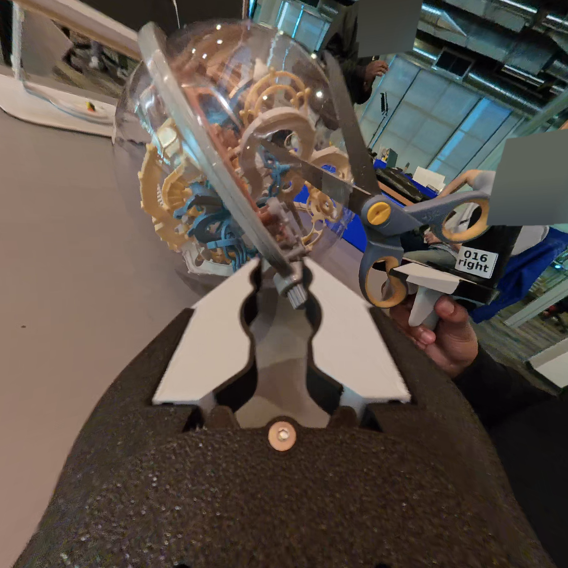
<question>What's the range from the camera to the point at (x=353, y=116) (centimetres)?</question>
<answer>15.5 centimetres</answer>
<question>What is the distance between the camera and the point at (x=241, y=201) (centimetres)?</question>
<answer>11.8 centimetres</answer>
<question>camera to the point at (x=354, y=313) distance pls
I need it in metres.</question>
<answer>0.092 metres</answer>
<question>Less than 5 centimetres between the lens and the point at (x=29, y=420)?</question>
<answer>No</answer>
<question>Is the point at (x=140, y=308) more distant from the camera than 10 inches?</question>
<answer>No</answer>
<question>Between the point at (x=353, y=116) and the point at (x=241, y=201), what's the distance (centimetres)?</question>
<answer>10.2 centimetres</answer>
